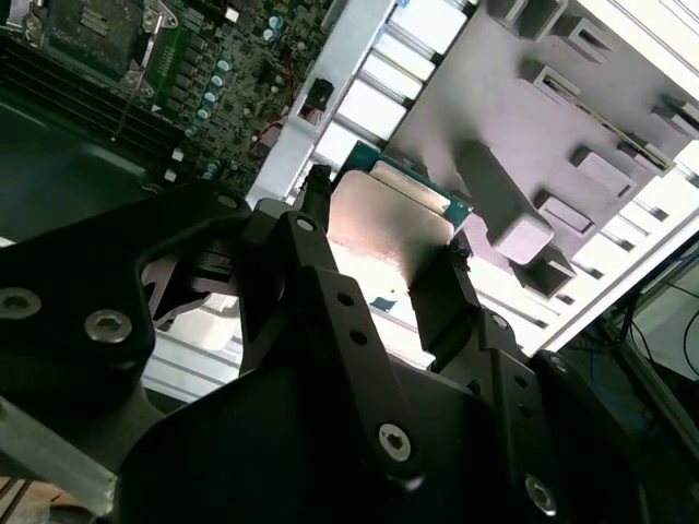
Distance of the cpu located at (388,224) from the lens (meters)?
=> 0.14
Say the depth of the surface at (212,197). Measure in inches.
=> 4
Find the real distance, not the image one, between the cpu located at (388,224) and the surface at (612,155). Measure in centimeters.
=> 32
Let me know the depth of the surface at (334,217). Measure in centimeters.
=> 14
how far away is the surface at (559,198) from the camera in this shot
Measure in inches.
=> 15
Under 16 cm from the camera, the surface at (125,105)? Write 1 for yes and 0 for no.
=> 0
